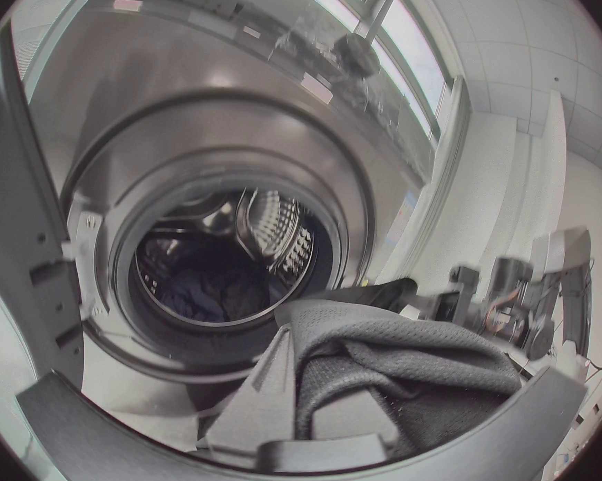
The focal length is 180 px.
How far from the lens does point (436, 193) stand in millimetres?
1469

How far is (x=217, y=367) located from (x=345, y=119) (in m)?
0.432

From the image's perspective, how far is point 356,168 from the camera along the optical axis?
0.225 meters

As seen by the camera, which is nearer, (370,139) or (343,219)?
(370,139)

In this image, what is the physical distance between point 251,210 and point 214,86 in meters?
0.369

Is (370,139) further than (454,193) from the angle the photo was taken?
No

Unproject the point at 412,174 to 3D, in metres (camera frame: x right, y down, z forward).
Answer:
(0.207, -0.119, 0.290)

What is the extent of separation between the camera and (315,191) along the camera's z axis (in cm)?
21.9

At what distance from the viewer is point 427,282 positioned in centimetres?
176.7

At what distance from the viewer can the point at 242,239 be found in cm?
49.3

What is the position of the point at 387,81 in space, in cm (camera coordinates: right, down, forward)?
(12.6, -22.7, 18.7)

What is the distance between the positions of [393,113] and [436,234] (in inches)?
80.34

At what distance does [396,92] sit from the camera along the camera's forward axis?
0.668 feet

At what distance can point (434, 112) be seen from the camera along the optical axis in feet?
4.339

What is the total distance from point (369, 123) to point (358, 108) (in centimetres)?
2.6

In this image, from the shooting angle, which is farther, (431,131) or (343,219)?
(431,131)

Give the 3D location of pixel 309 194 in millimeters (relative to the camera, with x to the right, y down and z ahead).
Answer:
(10, -54, 209)

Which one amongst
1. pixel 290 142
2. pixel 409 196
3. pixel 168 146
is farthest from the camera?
pixel 409 196

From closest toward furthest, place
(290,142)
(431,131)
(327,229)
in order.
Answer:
(290,142) → (327,229) → (431,131)

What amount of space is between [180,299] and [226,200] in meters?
0.256

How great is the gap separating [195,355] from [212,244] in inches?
11.49

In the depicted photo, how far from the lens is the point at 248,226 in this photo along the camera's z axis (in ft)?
1.597

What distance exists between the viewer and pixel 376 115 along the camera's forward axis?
0.628 feet
